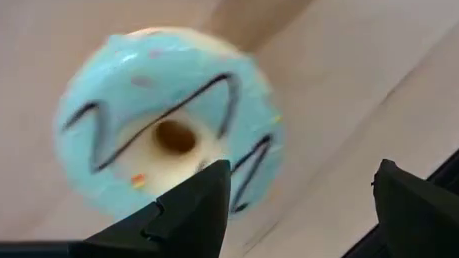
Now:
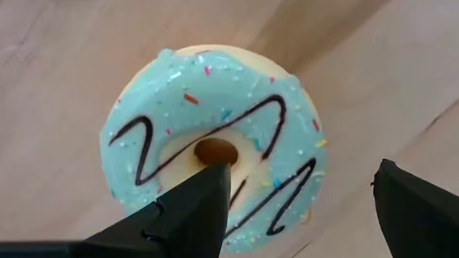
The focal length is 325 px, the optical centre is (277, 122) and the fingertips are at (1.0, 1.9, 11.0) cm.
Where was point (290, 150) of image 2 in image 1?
[244, 128]
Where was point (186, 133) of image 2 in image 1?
[139, 117]
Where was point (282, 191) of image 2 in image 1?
[241, 168]
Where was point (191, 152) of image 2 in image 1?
[148, 136]
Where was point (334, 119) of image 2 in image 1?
[289, 95]
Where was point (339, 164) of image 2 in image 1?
[298, 138]
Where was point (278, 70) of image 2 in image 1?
[229, 49]
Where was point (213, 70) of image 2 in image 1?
[162, 53]
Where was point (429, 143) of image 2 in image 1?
[385, 115]
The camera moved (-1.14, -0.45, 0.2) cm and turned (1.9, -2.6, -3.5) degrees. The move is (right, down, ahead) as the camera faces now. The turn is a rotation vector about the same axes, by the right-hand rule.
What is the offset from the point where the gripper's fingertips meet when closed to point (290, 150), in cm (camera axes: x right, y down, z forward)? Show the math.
Match in image 1: (244, 128)
Lens distortion: small
Corrected for the turn = (244, 128) rotated by (-1.9, 2.6, 3.5) degrees = (258, 137)
Shift in x = 258 - 290 = -32 px
Pixels from centre = 258 - 277 = -19 px
Depth = (focal length * move right - pixels from centre * move ahead) / shift = (325 * (-1.14) - (-19) * 0.2) / (-32) = (-370.5 - (-3.8)) / (-32) = -366.7 / (-32) = 11.5 cm
Right of the camera = (x - centre x) * depth / focal length = (290 - 277) * 11.5 / 325 = 0.5 cm
Down from the camera = (y - centre y) * depth / focal length = (150 - 122) * 11.5 / 325 = 1.0 cm
Offset = (right, down, depth) - fingertips = (0.5, 1.0, 11.5) - (1.0, 1.9, 11.0) = (-0.5, -0.9, 0.5) cm
Between the fingers? maybe
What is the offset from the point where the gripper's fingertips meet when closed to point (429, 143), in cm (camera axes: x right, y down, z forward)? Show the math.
Match in image 1: (385, 115)
Lens distortion: small
Corrected for the turn = (385, 115) rotated by (-1.9, 2.6, 3.5) degrees = (402, 133)
Shift in x = 402 - 429 = -27 px
Pixels from centre = 402 - 277 = 125 px
Depth = (focal length * move right - pixels from centre * move ahead) / shift = (325 * (-1.14) - 125 * 0.2) / (-27) = (-370.5 - 25) / (-27) = -395.5 / (-27) = 14.6 cm
Right of the camera = (x - centre x) * depth / focal length = (429 - 277) * 14.6 / 325 = 6.8 cm
Down from the camera = (y - centre y) * depth / focal length = (143 - 122) * 14.6 / 325 = 0.9 cm
Offset = (right, down, depth) - fingertips = (6.8, 0.9, 14.6) - (1.0, 1.9, 11.0) = (5.8, -1.0, 3.6) cm
Between the fingers? no
